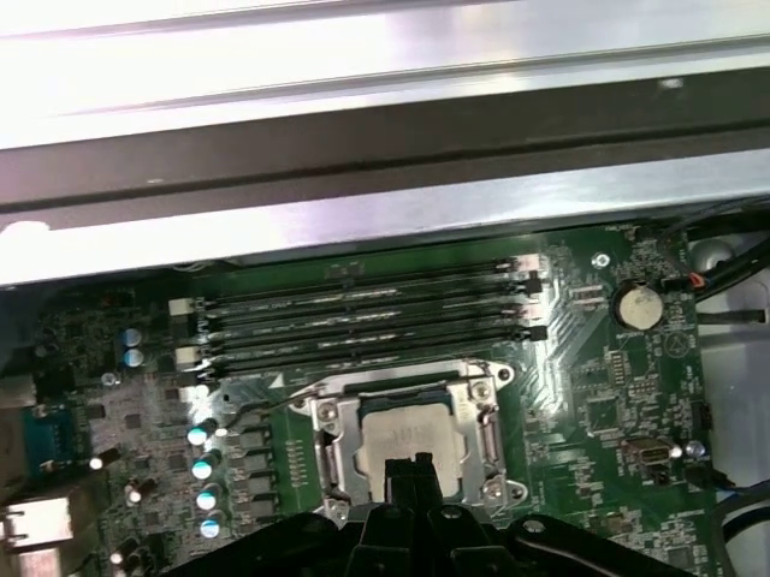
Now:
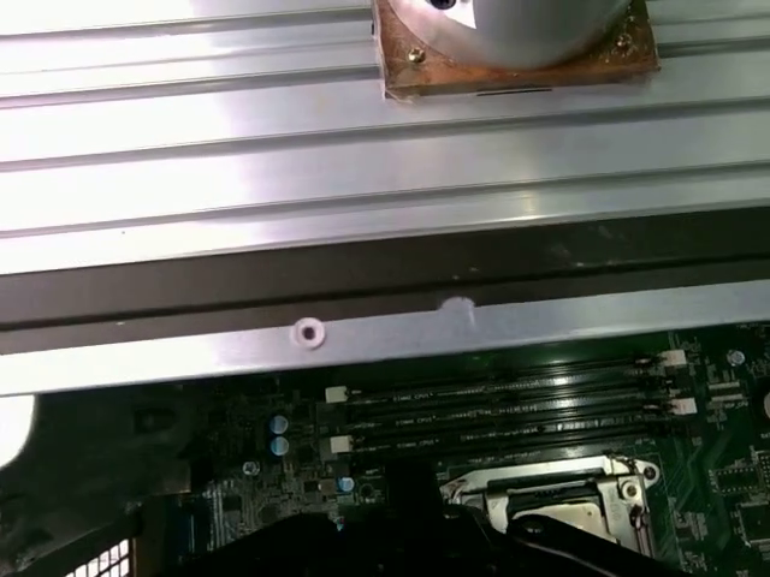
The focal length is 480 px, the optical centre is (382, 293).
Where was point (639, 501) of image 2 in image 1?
[489, 401]
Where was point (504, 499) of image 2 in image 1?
[356, 402]
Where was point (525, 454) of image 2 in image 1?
[380, 360]
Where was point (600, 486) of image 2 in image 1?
[451, 387]
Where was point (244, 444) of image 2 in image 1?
[104, 356]
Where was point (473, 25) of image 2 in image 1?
out of view
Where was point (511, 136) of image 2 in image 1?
[391, 20]
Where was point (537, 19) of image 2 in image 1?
out of view
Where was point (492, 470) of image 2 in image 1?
[348, 375]
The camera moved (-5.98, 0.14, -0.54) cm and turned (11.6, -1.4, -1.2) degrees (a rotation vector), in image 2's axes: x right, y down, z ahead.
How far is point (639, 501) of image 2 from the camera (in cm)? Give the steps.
Same point in image 1: (489, 401)
Lens distortion: small
With the camera's turn undone = (489, 401) rotated by (-11.6, 1.4, 1.2) degrees = (506, 513)
Disparity in x = 506 - 639 = -133 px
Pixels from centre = 506 - 382 = 124 px
Depth = (focal length * move right - pixels from centre * move ahead) / disparity = (480 * (-5.98) - 124 * (-0.54)) / (-133) = (-2870.4 - (-66.96)) / (-133) = -2803.44 / (-133) = 21.1 cm
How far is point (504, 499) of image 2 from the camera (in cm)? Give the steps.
Same point in image 1: (356, 402)
Lens distortion: small
With the camera's turn undone = (356, 402) rotated by (-11.6, 1.4, 1.2) degrees = (363, 510)
Disparity in x = 363 - 504 = -141 px
Pixels from centre = 363 - 382 = -19 px
Depth = (focal length * move right - pixels from centre * move ahead) / disparity = (480 * (-5.98) - (-19) * (-0.54)) / (-141) = (-2870.4 - 10.26) / (-141) = -2880.66 / (-141) = 20.4 cm
